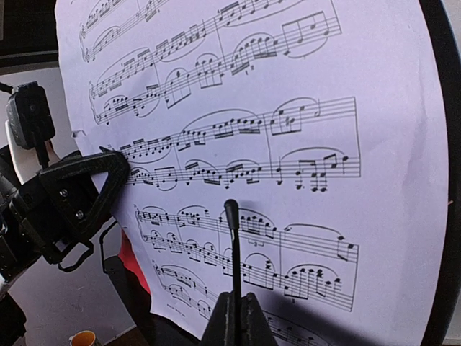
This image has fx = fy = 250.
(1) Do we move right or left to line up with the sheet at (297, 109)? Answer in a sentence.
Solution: The sheet lies to the gripper's right.
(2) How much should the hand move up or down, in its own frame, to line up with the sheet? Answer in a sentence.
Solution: In the eye-in-hand camera, the up/down gap between the gripper's aim and the sheet is 0.074 m up.
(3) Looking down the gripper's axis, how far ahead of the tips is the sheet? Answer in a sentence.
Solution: In the gripper's forward direction, the gap from the tips to the sheet measures 0.019 m.
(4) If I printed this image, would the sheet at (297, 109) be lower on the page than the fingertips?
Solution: No.
